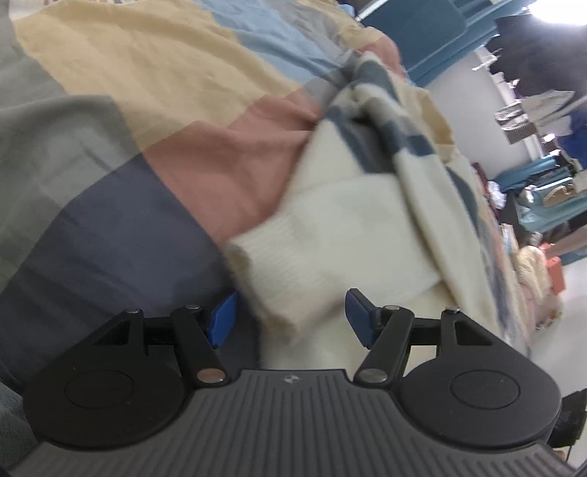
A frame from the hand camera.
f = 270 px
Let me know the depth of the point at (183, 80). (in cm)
21cm

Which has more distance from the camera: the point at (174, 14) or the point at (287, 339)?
the point at (174, 14)

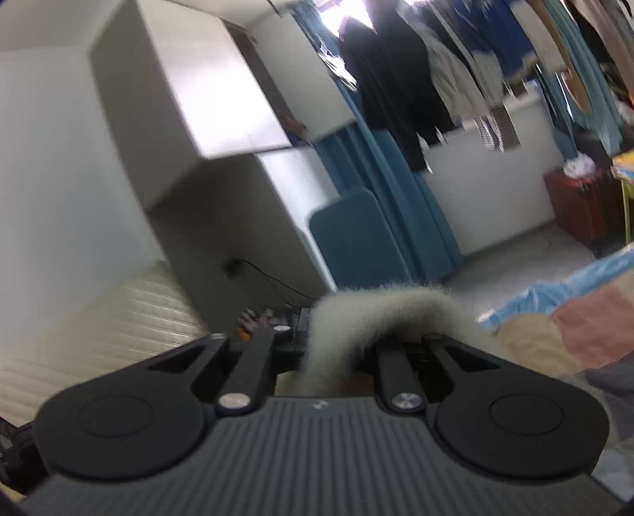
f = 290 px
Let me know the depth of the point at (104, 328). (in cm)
84cm

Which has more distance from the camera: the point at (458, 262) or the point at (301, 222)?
the point at (458, 262)

